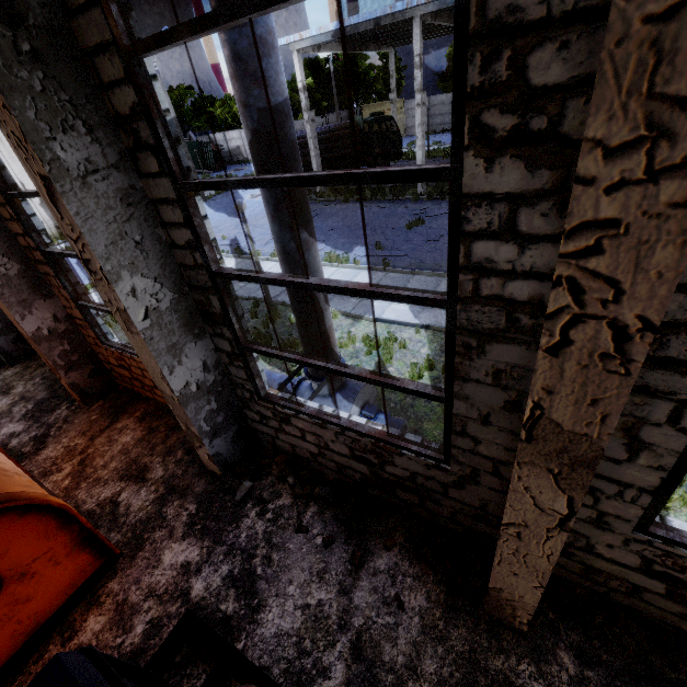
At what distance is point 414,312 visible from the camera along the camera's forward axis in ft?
32.9

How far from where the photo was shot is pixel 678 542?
3.00 meters

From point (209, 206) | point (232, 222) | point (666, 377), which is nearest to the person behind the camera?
point (666, 377)

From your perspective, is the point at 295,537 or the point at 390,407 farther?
the point at 390,407

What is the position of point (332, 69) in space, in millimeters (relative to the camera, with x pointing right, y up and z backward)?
(-1218, 30653, -39009)

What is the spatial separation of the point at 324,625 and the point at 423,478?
1.98m

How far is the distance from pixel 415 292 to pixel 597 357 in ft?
5.02

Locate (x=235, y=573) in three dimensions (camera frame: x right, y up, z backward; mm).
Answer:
(-1418, -3005, -4597)

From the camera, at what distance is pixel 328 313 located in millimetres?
5352

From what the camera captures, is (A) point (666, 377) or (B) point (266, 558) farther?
(B) point (266, 558)

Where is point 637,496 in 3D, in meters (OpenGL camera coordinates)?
(2.42, -1.26, -2.91)

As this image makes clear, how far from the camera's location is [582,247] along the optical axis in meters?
1.40

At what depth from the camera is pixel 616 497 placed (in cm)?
302

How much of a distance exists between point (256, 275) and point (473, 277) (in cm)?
225

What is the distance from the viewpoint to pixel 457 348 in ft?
9.70

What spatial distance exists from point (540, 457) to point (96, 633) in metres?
5.63

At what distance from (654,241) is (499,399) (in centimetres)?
197

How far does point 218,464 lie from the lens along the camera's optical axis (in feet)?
18.2

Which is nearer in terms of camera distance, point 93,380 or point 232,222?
point 93,380

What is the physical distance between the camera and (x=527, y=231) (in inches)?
86.1

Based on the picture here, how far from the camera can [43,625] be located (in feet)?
14.5

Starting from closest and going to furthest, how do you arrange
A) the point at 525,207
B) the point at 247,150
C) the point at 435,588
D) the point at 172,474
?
the point at 525,207 < the point at 435,588 < the point at 172,474 < the point at 247,150

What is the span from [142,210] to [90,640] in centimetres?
521
